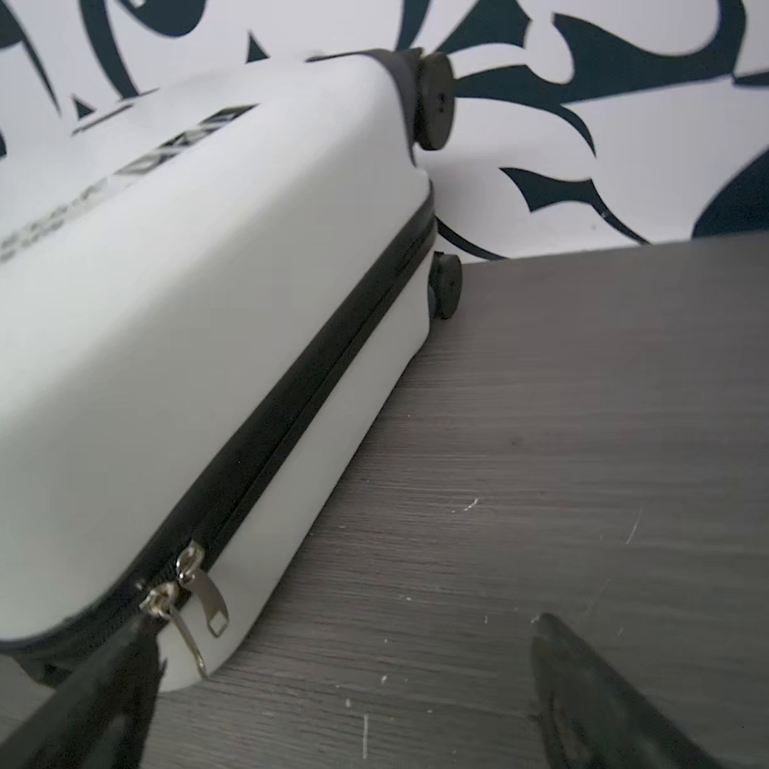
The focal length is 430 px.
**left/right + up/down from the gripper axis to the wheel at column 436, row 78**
right 6.3 centimetres and up 13.1 centimetres

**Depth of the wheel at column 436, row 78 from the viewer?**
29.5 centimetres

